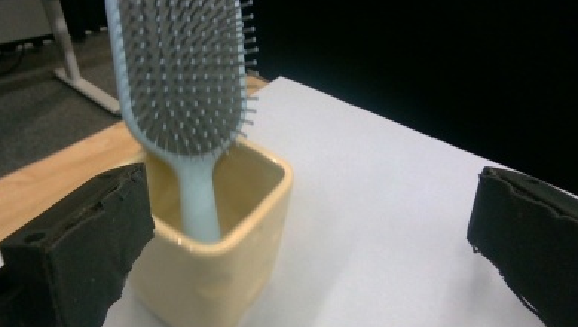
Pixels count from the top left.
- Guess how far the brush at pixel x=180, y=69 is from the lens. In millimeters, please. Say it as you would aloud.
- one hundred seventy millimetres
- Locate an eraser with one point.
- not in view
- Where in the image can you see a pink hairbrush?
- not in frame
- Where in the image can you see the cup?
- x=217, y=260
